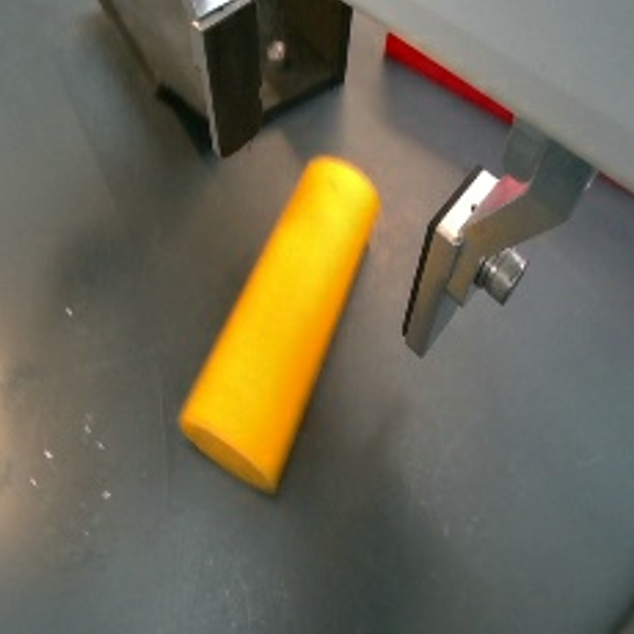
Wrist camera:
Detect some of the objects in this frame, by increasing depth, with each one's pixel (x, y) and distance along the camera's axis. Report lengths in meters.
- yellow cylinder: [243, 412], 0.131 m
- red object: [401, 50], 0.245 m

